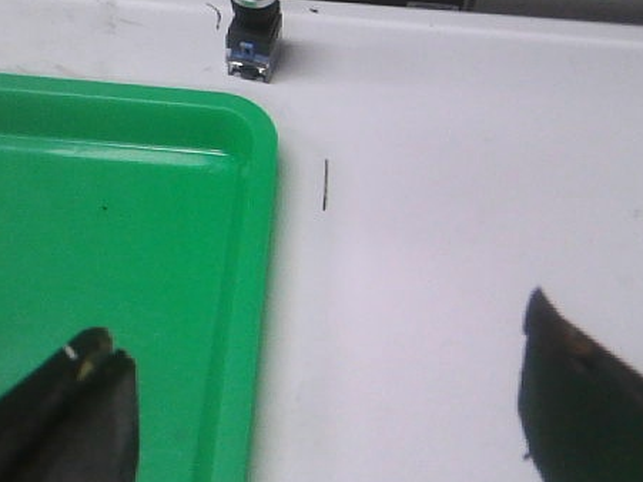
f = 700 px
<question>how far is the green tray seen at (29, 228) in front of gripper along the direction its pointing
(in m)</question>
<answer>0.252 meters</answer>
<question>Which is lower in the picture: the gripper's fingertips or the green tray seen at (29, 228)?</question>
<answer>The gripper's fingertips</answer>
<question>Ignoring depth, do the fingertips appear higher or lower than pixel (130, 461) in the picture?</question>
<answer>Higher</answer>
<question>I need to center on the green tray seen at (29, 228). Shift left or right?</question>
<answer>Left</answer>
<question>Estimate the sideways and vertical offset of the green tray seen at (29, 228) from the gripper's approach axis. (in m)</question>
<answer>0.158 meters to the left; 0.088 meters down</answer>
